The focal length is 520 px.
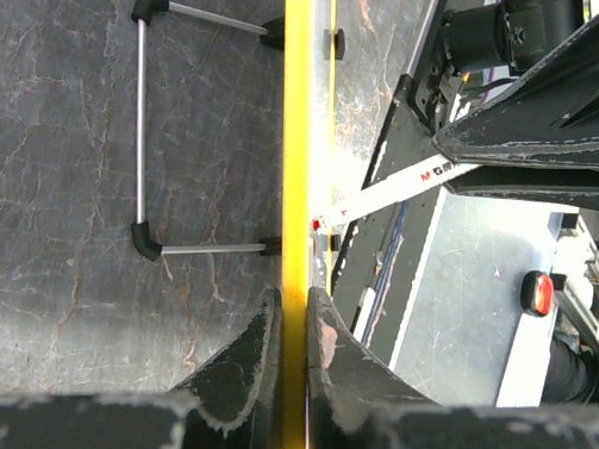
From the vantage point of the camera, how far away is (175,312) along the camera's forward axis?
332mm

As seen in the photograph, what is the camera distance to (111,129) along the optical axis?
296 mm

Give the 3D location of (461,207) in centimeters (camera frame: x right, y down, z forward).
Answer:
(19.1, -2.0, 60.7)

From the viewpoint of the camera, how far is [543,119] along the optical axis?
169 mm

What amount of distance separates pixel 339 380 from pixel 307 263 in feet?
0.150

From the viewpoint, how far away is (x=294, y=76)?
0.122 m

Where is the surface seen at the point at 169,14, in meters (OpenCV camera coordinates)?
(-0.080, -0.129, 0.320)

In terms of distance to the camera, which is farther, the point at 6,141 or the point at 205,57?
the point at 205,57

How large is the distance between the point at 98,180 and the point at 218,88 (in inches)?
4.18

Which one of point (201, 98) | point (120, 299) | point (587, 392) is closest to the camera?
point (120, 299)

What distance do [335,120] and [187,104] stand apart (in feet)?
0.485

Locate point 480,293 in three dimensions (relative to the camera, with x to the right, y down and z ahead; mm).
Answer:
(233, 89, 658)

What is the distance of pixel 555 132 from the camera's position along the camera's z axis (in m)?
0.164

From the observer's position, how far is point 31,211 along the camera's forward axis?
266 mm

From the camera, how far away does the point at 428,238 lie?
555 millimetres

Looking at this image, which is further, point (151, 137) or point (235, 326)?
point (235, 326)

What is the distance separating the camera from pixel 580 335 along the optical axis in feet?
3.208

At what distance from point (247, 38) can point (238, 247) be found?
0.482ft

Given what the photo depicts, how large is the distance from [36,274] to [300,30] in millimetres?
214

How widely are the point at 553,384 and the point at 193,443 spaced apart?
1001 mm

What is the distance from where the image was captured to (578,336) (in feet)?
3.231

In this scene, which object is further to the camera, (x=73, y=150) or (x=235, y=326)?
(x=235, y=326)

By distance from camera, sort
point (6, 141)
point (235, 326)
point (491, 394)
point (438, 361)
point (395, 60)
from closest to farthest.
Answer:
1. point (6, 141)
2. point (235, 326)
3. point (395, 60)
4. point (438, 361)
5. point (491, 394)
